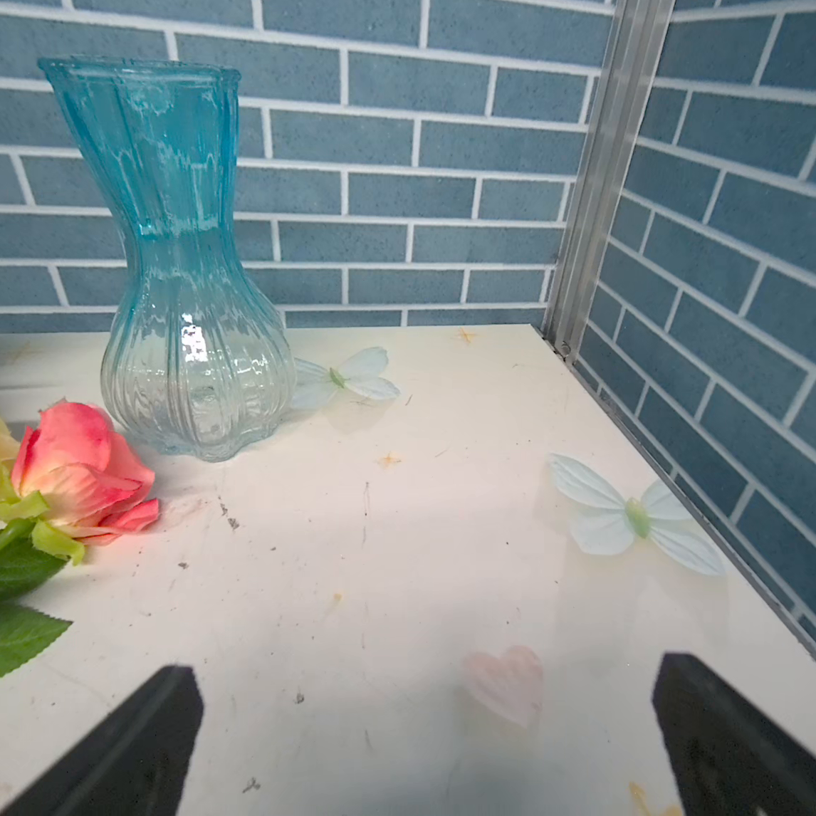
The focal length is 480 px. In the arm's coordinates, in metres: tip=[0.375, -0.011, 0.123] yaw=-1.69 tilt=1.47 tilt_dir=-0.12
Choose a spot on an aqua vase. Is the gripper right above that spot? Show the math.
Aqua vase: at (196, 378)
Going straight down, the gripper lands: below the image
Error right in the image ~ -0.124 m
Error up in the image ~ 0.185 m
Image right, in the arm's axes = (cos(yaw), sin(yaw)) = (cos(-1.69), sin(-1.69)) = (-0.119, -0.993)
Image up, in the arm's axes = (-sin(yaw), cos(yaw)) = (0.993, -0.119)
Move = error right * image right + error up * image up = -0.124 * (-0.119, -0.993) + 0.185 * (0.993, -0.119) = (0.198, 0.101) m
Target = tip + move = (0.375, -0.011) + (0.198, 0.101) = (0.573, 0.090) m
Length of the move = sqrt(0.198**2 + 0.101**2) = 0.222 m
Lined up (within 0.02 m)? 0.222 >= 0.02, so no
